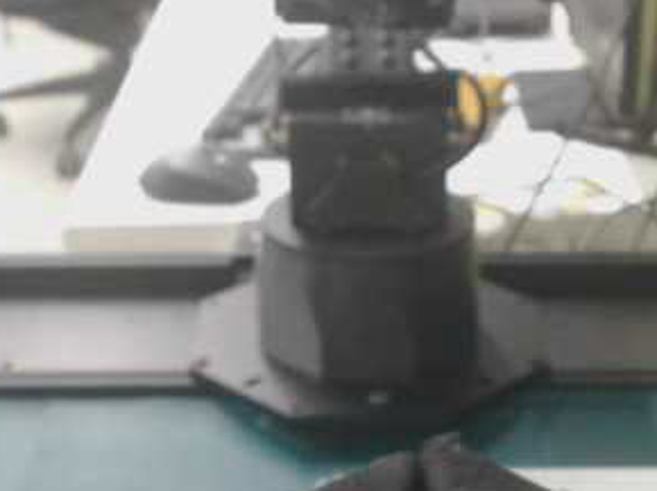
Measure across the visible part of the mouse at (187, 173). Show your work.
True size: about 8.7 cm
Opposite edges: (143, 172), (257, 176)
Size in pixels = sqrt((257 - 143)^2 + (176 - 172)^2) = 114 px
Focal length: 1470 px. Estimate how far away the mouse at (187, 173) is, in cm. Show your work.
Distance from the camera = focal length * true size / size in pixels = 1470 * 8.7 / 114 = 112.2 cm
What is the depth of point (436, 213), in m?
0.72
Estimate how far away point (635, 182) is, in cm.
116.3
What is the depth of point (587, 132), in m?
1.26
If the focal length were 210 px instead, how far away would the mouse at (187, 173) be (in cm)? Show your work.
Distance from the camera = focal length * true size / size in pixels = 210 * 8.7 / 114 = 16.0 cm
